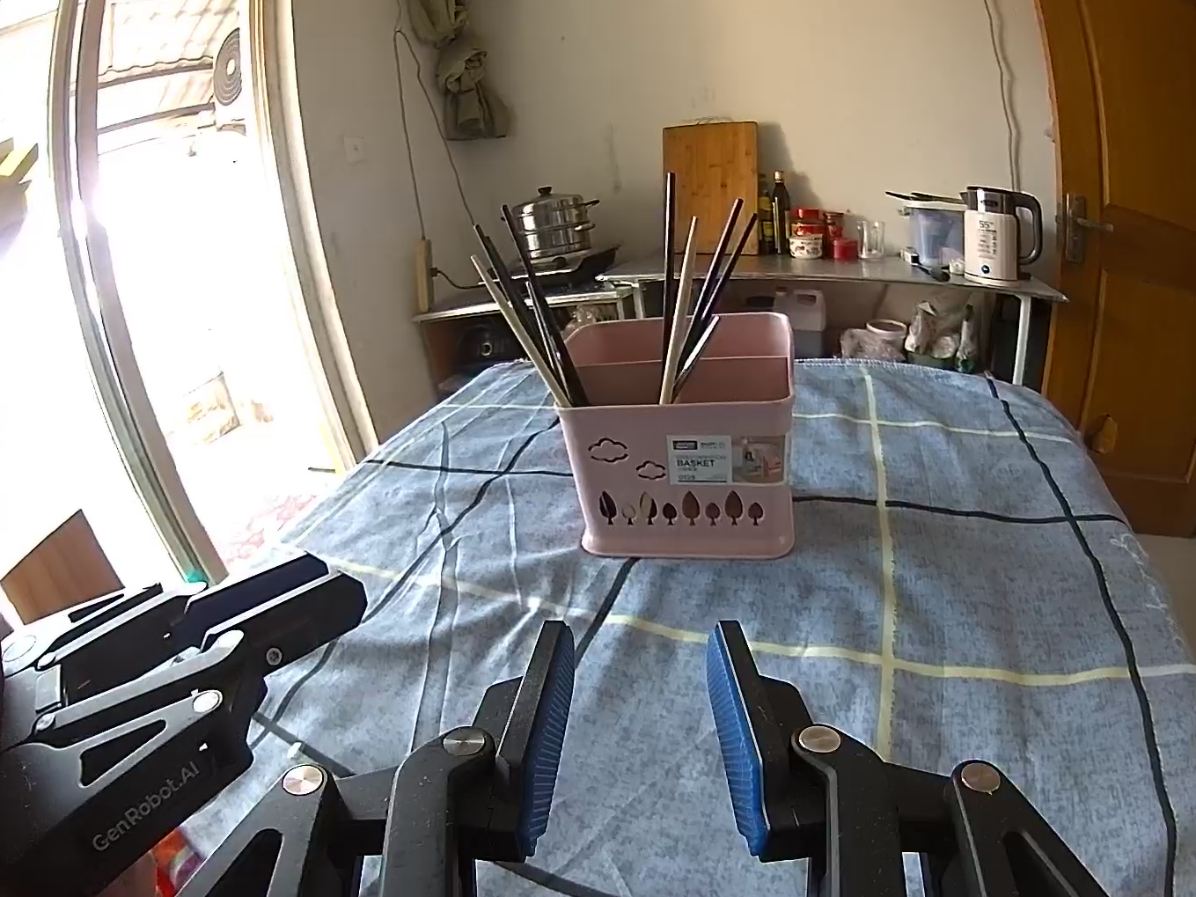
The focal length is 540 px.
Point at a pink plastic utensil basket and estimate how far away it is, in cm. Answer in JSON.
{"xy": [691, 477], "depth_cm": 33.6}
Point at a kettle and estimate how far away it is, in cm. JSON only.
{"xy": [994, 234], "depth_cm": 92.7}
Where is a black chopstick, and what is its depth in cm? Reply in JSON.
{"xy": [559, 354], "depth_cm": 33.6}
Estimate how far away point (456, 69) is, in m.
1.332
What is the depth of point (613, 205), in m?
1.645
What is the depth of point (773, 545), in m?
0.350
